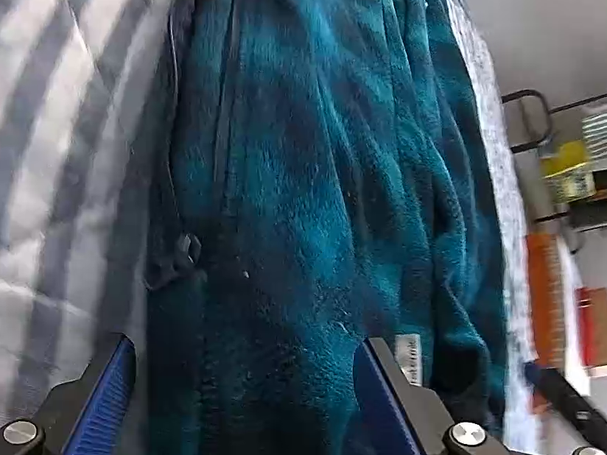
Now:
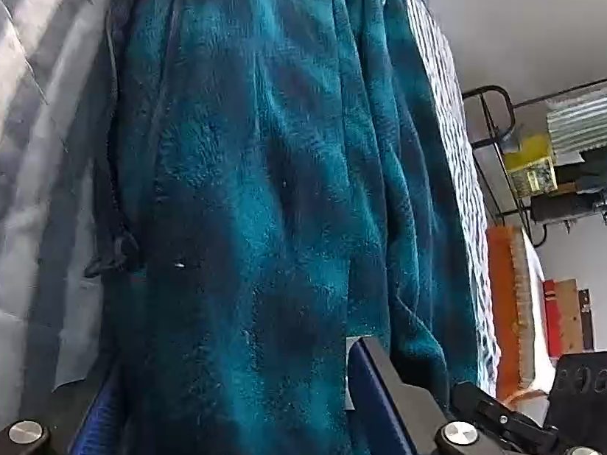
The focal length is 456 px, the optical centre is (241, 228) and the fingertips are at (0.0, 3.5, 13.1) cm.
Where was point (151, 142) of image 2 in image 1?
[217, 149]
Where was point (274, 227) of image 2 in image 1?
[341, 235]
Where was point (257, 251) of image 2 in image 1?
[328, 257]
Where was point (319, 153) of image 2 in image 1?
[376, 163]
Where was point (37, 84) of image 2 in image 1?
[105, 87]
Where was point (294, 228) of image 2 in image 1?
[357, 236]
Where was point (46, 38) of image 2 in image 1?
[111, 43]
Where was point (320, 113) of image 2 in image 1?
[376, 123]
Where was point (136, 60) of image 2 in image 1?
[197, 69]
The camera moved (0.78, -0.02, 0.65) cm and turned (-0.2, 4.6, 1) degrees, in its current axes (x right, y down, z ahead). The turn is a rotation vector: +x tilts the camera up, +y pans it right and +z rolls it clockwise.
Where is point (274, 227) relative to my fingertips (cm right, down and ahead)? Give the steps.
Match in image 1: (341, 235)
Lens distortion: too large to triangulate
Depth ≈ 15.4 cm
Right of the camera = (x − centre x) × depth / focal length = (274 − 241) × 15.4 / 456 = 1.1 cm
Down from the camera = (y − centre y) × depth / focal length = (227 − 228) × 15.4 / 456 = 0.0 cm
Offset = (right, down, depth) − fingertips = (1.1, 0.0, 15.4) − (0.0, 3.5, 13.1) = (1.1, -3.5, 2.3) cm
Between the fingers? no
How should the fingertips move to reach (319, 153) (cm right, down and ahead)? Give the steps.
Match in image 1: (376, 163)
Lens distortion: too large to triangulate
Depth ≈ 19.2 cm
Right of the camera = (x − centre x) × depth / focal length = (319 − 241) × 19.2 / 456 = 3.3 cm
Down from the camera = (y − centre y) × depth / focal length = (153 − 228) × 19.2 / 456 = -3.2 cm
Offset = (right, down, depth) − fingertips = (3.3, -3.2, 19.2) − (0.0, 3.5, 13.1) = (3.3, -6.7, 6.1) cm
Between the fingers? no
